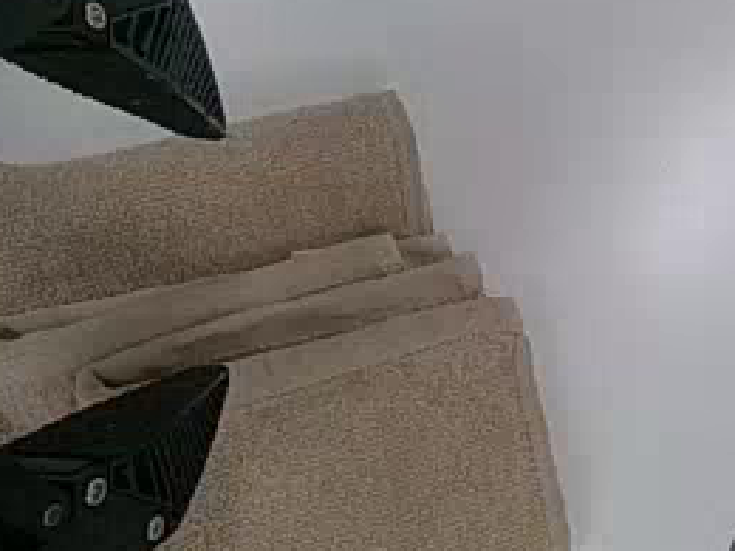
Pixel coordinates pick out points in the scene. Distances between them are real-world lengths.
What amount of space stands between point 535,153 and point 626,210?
58mm

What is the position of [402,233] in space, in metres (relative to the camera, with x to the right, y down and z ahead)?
(0.015, -0.018, 0.258)

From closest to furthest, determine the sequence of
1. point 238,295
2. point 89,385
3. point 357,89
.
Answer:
point 89,385 < point 238,295 < point 357,89

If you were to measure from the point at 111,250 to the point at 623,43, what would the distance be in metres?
0.263

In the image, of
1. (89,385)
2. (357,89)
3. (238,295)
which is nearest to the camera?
(89,385)

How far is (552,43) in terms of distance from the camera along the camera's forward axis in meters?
0.298

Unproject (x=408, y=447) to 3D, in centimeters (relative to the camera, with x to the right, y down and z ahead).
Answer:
(1.6, 6.6, 23.8)

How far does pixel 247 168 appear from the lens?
0.239 m

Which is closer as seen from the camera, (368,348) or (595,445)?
(368,348)

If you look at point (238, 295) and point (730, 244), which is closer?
point (238, 295)

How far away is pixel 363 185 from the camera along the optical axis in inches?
9.96

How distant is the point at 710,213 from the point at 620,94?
8.3 centimetres

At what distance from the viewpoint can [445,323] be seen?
9.48 inches

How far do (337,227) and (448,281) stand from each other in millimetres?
50

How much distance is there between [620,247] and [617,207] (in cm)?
2.1

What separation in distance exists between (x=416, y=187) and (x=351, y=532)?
137 mm

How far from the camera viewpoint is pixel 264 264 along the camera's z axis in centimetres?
24.5

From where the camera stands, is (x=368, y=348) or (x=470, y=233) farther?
(x=470, y=233)

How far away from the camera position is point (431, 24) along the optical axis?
0.286 metres

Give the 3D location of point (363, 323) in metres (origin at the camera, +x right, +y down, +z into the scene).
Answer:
(-0.001, 0.018, 0.237)

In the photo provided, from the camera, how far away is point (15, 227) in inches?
8.72

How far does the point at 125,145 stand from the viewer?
0.261 metres

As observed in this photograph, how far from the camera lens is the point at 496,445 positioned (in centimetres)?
24.4
